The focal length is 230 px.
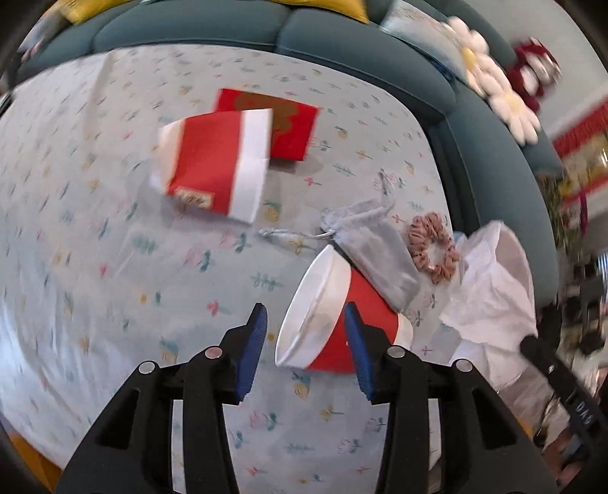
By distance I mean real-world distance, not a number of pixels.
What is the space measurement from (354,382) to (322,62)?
2.655 feet

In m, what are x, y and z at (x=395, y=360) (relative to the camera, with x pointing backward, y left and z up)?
(-0.070, -0.032, -0.039)

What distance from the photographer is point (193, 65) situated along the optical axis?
0.221 m

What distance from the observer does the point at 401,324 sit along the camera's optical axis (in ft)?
0.506

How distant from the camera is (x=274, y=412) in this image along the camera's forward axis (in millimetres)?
140

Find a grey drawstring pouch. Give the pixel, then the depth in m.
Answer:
(376, 251), 0.185 m

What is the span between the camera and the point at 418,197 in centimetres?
25.4

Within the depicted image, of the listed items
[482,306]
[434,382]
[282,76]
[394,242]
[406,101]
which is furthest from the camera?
[406,101]

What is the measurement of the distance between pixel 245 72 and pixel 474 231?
0.697m

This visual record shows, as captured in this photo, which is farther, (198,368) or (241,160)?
(241,160)

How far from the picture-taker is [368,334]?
89 mm

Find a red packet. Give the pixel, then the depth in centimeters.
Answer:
(293, 125), 18.5 centimeters

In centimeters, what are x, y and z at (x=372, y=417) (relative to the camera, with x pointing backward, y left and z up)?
(-15.8, -5.9, -14.9)

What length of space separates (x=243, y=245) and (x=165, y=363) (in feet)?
0.351

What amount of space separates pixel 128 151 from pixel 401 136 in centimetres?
33.8

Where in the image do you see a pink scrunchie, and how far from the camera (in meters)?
(433,247), 0.237 meters

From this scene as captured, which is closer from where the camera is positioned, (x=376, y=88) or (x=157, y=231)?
(x=157, y=231)

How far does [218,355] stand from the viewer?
0.073m

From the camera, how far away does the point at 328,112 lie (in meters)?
0.254

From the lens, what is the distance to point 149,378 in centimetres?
5.7
